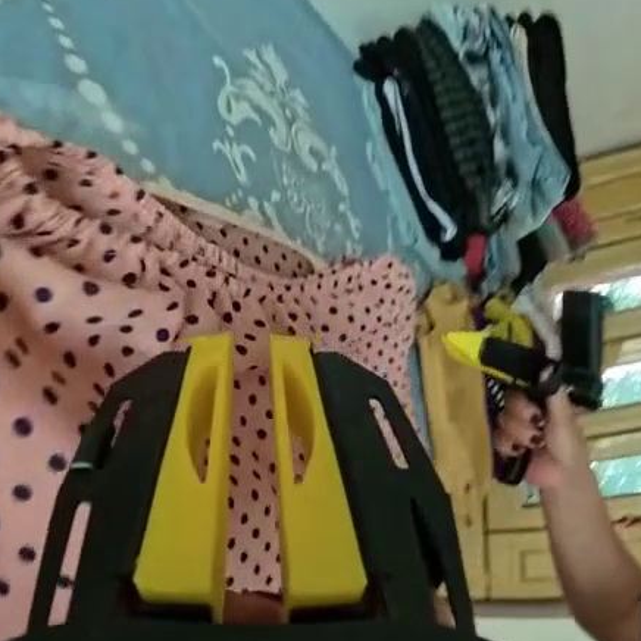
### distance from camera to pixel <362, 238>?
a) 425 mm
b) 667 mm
b

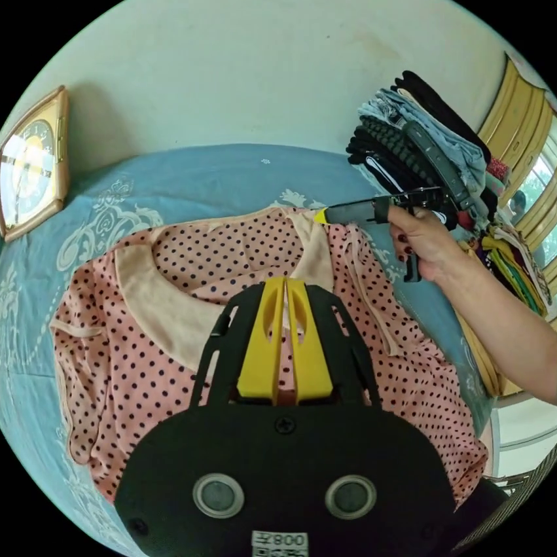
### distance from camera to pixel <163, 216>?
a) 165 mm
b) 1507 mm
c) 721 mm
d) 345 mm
d

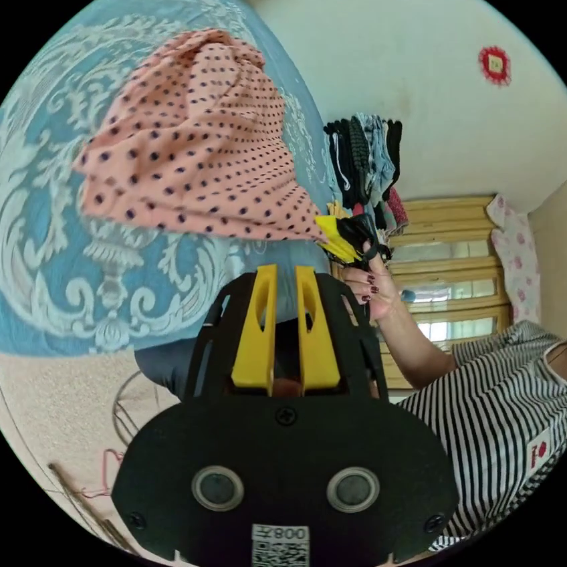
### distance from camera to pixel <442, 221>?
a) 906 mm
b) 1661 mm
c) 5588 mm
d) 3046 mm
b

